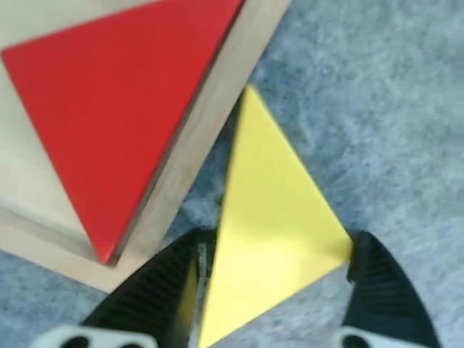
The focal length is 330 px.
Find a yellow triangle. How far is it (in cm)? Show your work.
Location: (283, 238)
Edge pixels: (221, 216), (349, 238)
Span in pixels = sqrt((349 - 221)^2 + (238 - 216)^2) = 130 px
Real span: about 4.3 cm
Depth = focal length * real span / span in pixels = 330 * 4.3 / 130 = 10.9 cm
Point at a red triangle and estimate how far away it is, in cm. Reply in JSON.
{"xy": [106, 85], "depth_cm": 8.8}
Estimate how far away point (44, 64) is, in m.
0.086
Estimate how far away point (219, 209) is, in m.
0.109
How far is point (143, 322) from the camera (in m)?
0.078
